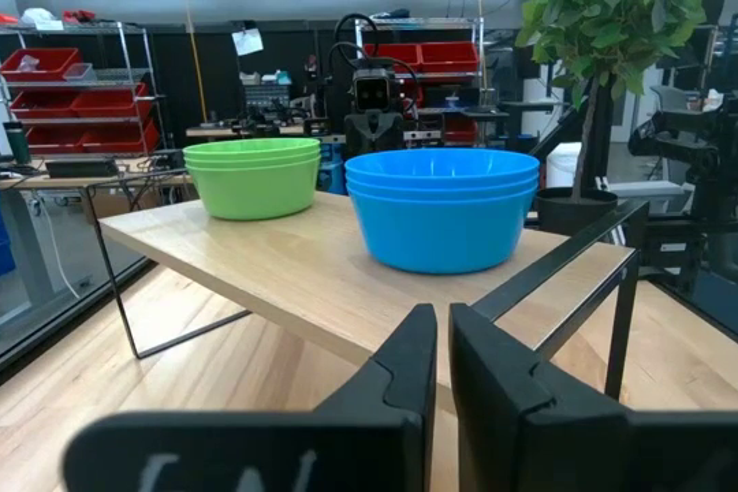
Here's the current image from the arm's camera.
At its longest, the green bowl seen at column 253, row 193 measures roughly 0.096 meters.
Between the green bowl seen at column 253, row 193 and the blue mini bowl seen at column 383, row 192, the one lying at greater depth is the green bowl.
